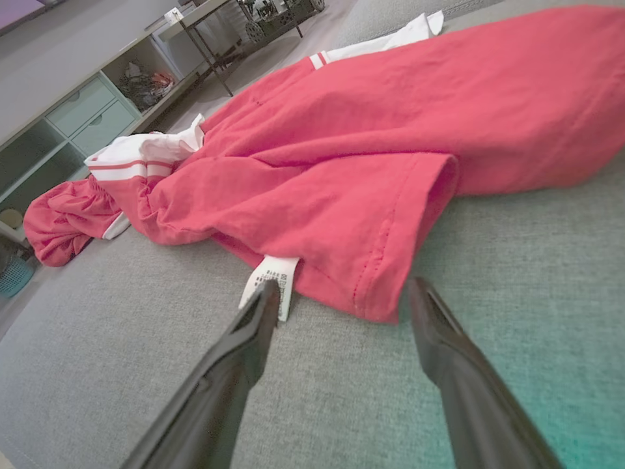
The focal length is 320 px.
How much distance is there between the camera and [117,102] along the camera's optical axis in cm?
220.6

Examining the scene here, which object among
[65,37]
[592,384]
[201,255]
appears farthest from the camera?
[65,37]

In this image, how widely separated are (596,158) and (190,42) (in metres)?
2.904

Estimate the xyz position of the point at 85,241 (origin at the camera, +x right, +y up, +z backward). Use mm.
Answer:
(-256, -8, -382)

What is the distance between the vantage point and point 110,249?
0.329 m

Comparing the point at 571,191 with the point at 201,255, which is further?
the point at 201,255

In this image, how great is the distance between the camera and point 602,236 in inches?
4.29

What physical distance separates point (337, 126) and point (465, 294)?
0.115 m

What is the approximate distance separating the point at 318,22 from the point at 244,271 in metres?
2.744

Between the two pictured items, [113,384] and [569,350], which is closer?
[569,350]

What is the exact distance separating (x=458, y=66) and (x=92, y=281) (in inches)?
13.22

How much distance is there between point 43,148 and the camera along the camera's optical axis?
199.8 centimetres

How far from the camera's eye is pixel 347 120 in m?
0.181

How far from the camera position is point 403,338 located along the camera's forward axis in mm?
126

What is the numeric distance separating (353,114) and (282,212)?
0.227 feet

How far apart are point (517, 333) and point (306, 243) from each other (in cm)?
8.9

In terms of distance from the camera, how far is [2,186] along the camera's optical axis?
1863 mm

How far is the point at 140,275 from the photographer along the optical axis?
0.263m

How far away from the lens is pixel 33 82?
76.98 inches

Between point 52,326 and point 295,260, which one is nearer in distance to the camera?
point 295,260

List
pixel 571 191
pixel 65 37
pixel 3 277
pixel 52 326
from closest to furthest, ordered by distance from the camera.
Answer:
pixel 571 191, pixel 52 326, pixel 3 277, pixel 65 37

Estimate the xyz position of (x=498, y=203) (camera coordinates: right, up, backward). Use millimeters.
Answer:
(83, 14, -138)

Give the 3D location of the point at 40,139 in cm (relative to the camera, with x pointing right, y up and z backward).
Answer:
(-160.3, 55.9, -198.2)
